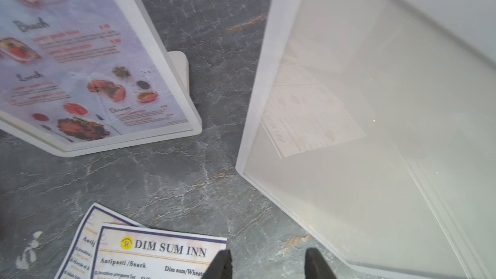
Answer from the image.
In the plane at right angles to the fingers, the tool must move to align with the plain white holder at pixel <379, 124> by 1.8 in right and 2.3 in up.
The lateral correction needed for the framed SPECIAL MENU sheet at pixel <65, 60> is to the left.
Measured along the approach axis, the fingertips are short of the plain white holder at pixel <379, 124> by 0.5 in.
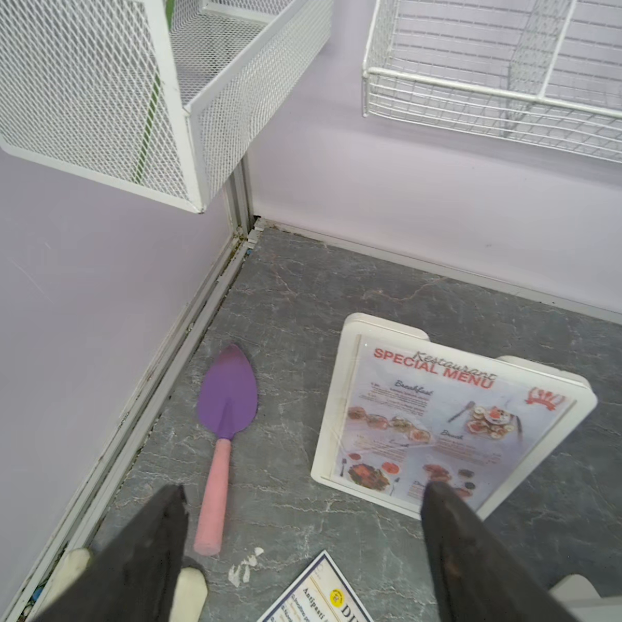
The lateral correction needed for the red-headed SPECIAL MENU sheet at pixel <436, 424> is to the right.
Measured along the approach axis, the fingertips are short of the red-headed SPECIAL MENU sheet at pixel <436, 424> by 5.8 in.
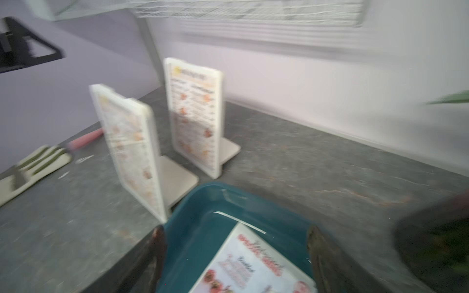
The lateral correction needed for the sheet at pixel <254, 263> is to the right.
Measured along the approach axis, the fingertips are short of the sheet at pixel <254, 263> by 3.6 in.
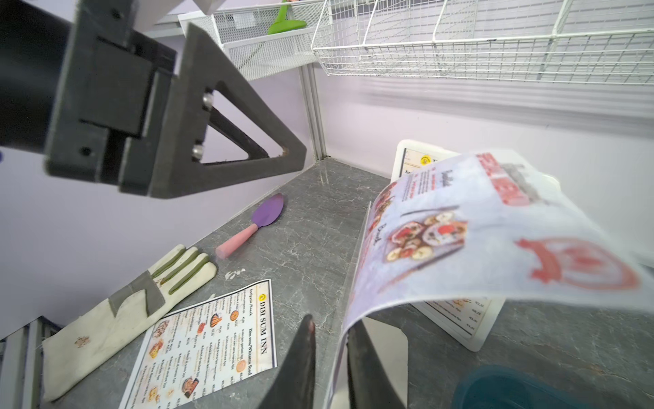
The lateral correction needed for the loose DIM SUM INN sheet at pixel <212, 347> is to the left.
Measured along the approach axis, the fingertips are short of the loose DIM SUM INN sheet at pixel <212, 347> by 5.9 in.
